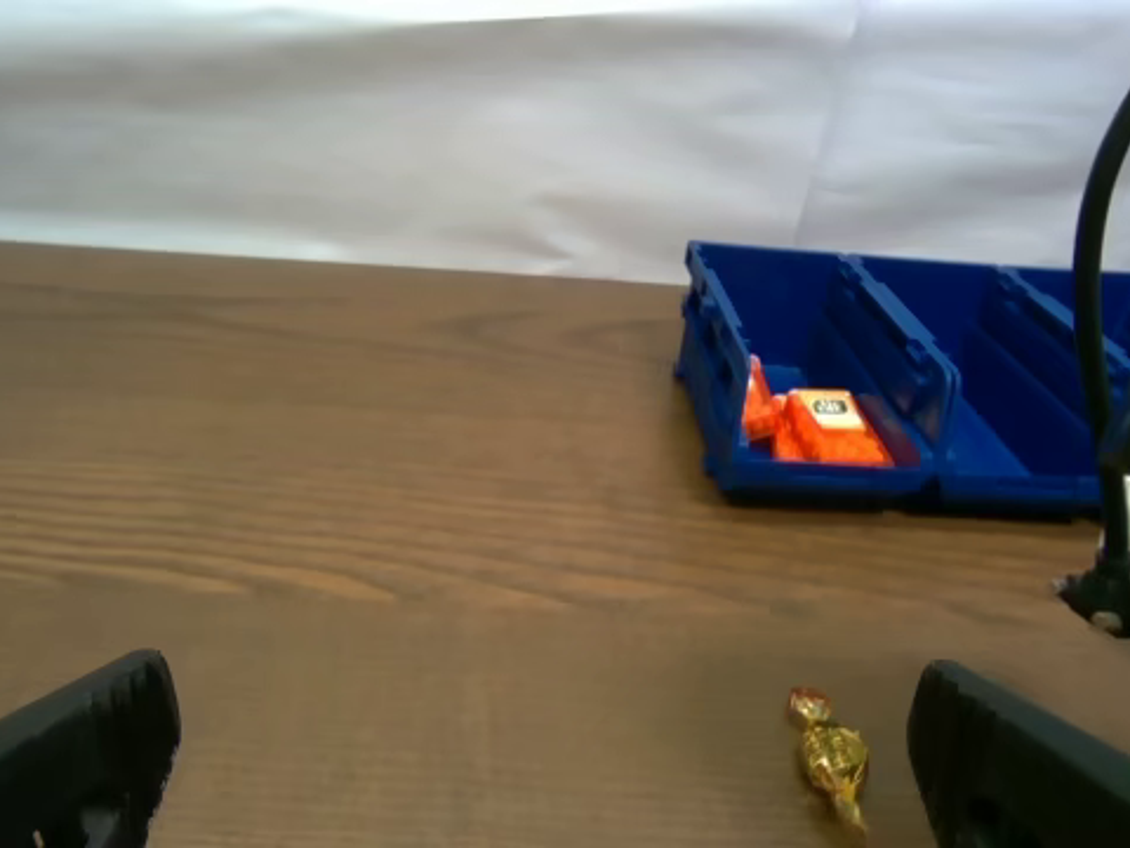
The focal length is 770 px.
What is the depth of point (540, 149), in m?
0.545
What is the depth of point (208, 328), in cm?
50.3
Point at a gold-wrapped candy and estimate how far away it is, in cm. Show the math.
Position in the image: (829, 743)
Edge pixels: (807, 779), (858, 737)
Span in pixels = √((858 − 807)² + (779 − 737)²) = 66 px
Actual span ≈ 2.4 cm
Depth = focal length × actual span ÷ span in pixels = 770 × 2.4 ÷ 66 = 28.0 cm
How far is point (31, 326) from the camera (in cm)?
48.9
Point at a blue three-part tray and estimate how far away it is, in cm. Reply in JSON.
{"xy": [985, 408], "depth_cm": 46.9}
